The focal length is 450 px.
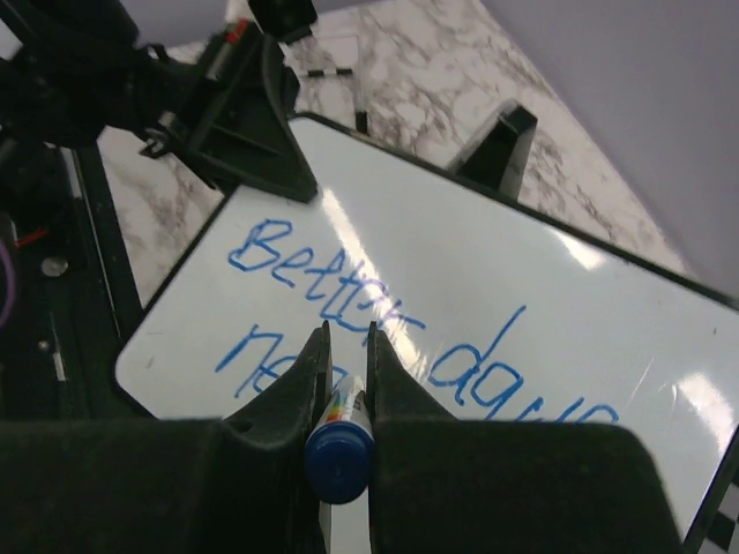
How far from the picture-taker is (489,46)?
79.8 centimetres

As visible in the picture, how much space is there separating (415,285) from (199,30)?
72.9 cm

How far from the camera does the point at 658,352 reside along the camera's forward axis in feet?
0.676

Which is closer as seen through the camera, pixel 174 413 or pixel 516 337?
pixel 516 337

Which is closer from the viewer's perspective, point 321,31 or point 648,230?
point 648,230

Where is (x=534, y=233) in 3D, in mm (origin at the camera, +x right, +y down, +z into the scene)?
(84, -24, 235)

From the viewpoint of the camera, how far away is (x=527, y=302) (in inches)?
8.86

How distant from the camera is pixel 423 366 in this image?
0.746 ft

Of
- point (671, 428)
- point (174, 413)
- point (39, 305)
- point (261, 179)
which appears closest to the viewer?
point (671, 428)

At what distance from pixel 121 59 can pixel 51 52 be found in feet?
0.127

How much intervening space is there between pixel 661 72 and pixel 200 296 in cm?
64.9

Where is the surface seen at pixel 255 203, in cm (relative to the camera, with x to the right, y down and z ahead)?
(-7.2, -4.7, 28.0)

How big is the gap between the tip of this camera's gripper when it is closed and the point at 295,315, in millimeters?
108

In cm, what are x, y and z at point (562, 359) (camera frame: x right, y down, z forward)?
(9.0, 3.8, 21.4)

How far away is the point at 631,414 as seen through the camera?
20.1 cm

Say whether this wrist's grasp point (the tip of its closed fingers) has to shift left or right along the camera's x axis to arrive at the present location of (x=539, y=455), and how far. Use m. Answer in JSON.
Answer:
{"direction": "right", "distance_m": 0.018}

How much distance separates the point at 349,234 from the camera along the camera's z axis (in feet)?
0.849

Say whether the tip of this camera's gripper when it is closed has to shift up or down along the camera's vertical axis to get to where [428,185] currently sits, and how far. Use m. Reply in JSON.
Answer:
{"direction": "up", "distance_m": 0.073}

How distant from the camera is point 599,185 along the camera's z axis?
2.263ft

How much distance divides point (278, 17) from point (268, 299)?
208 millimetres

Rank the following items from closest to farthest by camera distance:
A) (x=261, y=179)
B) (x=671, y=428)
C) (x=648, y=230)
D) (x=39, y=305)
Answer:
(x=671, y=428) → (x=261, y=179) → (x=39, y=305) → (x=648, y=230)

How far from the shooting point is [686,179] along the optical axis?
611 mm

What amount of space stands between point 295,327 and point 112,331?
396 millimetres

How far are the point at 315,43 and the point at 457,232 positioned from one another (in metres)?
0.657

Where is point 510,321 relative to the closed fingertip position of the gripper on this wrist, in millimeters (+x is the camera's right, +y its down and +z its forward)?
(74, 1, 75)

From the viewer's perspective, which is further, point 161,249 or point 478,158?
point 161,249

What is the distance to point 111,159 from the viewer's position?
637mm
